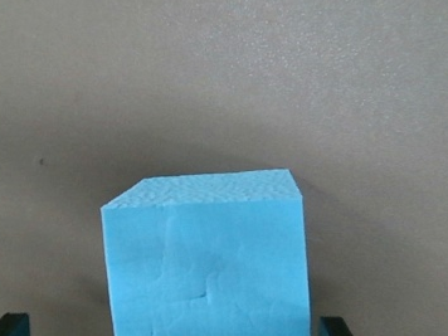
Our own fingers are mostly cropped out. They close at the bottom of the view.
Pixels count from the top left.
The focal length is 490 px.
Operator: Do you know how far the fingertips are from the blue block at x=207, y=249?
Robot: That's about 4.6 cm.
